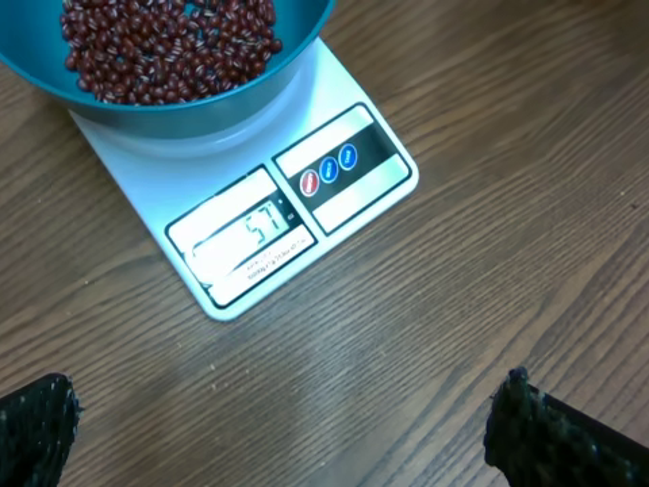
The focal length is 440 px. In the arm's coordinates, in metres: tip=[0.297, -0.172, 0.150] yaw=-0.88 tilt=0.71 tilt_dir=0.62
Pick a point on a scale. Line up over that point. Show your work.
Scale: at (252, 195)
Where the gripper would land: (271, 375)
Gap right in the image ≈ -0.014 m
Gap up in the image ≈ 0.098 m
Image right, in the arm's axes = (cos(yaw), sin(yaw)) = (cos(-0.88), sin(-0.88)) = (0.637, -0.771)
Image up, in the arm's axes = (-sin(yaw), cos(yaw)) = (0.771, 0.637)
Move = gap right × image right + gap up × image up = -0.014 × (0.637, -0.771) + 0.098 × (0.771, 0.637) = (0.067, 0.073) m
Goal = tip + move = (0.297, -0.172) + (0.067, 0.073) = (0.364, -0.099) m
Distance to move = √(0.067² + 0.073²) = 0.099 m
Lined up before moving (within 0.02 m)? 0.099 ≥ 0.02, so no
